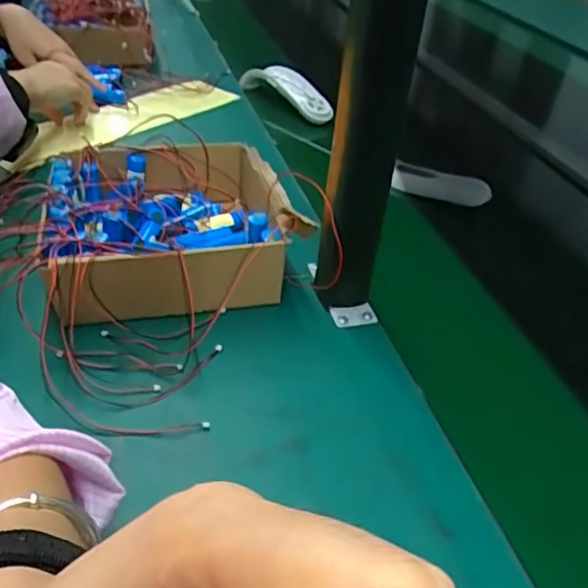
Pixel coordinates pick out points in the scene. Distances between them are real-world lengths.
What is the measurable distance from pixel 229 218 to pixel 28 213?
19.1cm

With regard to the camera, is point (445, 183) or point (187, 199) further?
point (445, 183)

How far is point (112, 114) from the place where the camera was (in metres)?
0.832

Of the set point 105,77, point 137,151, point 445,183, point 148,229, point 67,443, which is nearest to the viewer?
point 67,443

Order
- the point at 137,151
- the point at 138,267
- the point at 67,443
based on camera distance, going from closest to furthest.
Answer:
the point at 67,443 < the point at 138,267 < the point at 137,151

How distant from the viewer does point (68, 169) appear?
576 mm

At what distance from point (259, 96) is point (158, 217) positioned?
0.482m

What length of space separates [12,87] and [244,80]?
0.436m

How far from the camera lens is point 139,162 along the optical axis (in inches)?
23.78

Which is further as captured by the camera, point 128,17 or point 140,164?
point 128,17

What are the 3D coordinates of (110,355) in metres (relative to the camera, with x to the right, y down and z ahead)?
(-0.149, 0.050, 0.481)

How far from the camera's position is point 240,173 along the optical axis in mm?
636

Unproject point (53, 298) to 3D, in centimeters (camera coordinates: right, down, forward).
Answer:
(-18.9, 0.3, 46.6)

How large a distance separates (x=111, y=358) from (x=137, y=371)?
0.078ft

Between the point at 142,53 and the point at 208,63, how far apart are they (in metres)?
0.170

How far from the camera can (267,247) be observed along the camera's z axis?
19.89 inches

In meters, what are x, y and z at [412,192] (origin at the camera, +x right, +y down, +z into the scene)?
(0.152, -0.130, 0.759)

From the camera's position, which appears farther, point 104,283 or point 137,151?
point 137,151

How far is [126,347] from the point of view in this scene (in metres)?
0.486

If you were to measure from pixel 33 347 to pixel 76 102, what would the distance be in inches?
15.68

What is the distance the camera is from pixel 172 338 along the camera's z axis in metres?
0.508

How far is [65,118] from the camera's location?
790mm

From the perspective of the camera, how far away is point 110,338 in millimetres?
499
